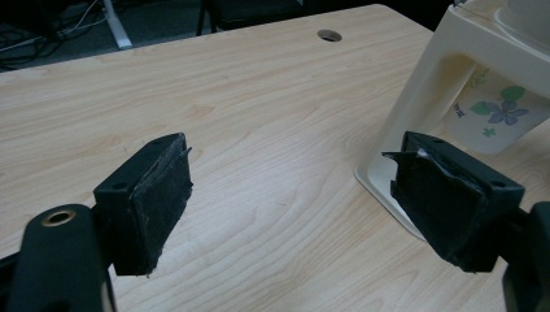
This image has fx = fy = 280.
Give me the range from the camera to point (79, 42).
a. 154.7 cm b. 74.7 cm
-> a. 154.7 cm
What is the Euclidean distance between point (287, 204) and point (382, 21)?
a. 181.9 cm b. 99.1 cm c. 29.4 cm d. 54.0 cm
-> d. 54.0 cm
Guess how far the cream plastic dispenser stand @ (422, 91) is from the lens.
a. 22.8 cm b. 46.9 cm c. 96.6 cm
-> a. 22.8 cm
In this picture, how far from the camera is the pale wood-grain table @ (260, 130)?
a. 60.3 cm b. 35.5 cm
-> b. 35.5 cm
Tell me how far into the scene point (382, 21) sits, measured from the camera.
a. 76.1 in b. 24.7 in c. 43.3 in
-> b. 24.7 in
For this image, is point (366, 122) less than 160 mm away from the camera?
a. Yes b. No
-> b. No
